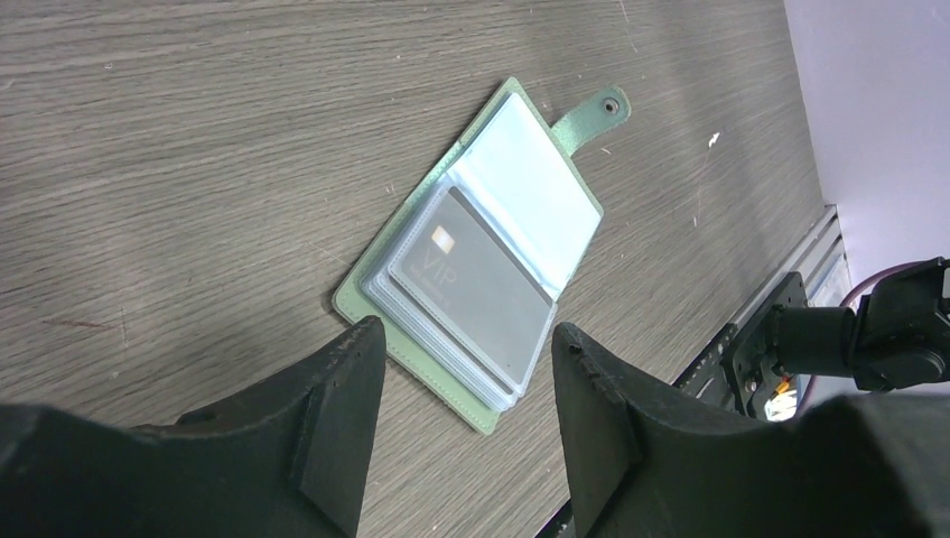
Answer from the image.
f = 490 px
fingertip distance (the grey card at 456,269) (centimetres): 7
